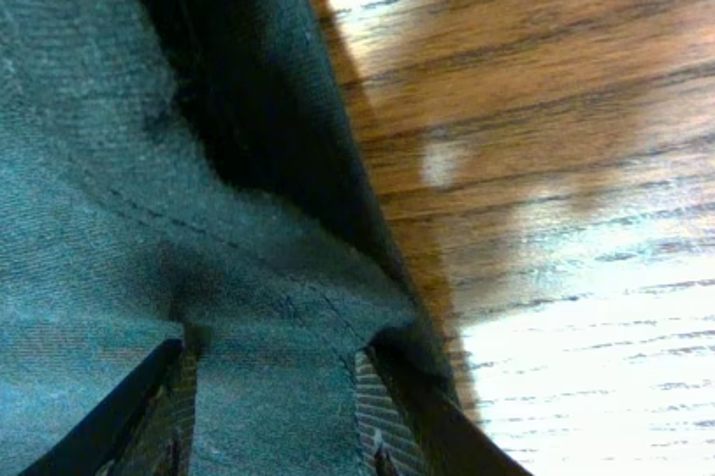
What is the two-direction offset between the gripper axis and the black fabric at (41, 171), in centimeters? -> Left 3.6 centimetres; up 3.3 centimetres
